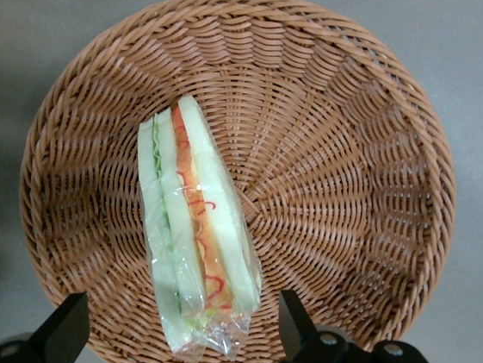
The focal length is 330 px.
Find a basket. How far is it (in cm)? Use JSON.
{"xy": [361, 122], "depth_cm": 24.2}
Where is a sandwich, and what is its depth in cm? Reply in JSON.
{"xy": [195, 235], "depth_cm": 18.0}
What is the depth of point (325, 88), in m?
0.239
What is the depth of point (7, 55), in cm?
26.0
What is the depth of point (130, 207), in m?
0.268
